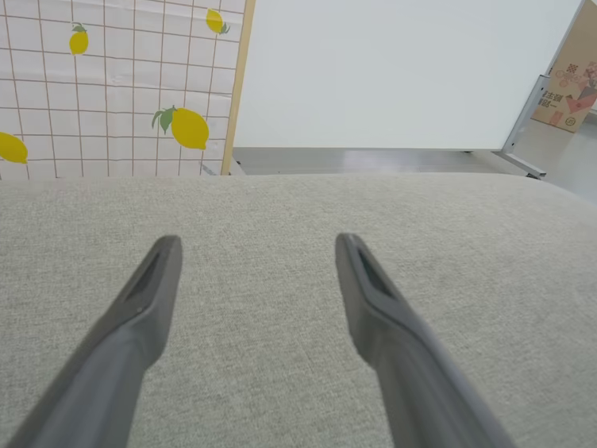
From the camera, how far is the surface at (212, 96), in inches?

30.1 inches or so.

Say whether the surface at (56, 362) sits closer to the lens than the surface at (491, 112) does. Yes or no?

Yes

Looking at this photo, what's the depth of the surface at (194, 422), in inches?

Depth: 5.6 inches.

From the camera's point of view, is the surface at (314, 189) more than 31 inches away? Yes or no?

No

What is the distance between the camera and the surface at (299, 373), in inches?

That's 6.9 inches.

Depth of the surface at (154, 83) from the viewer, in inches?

It's 27.5 inches away.

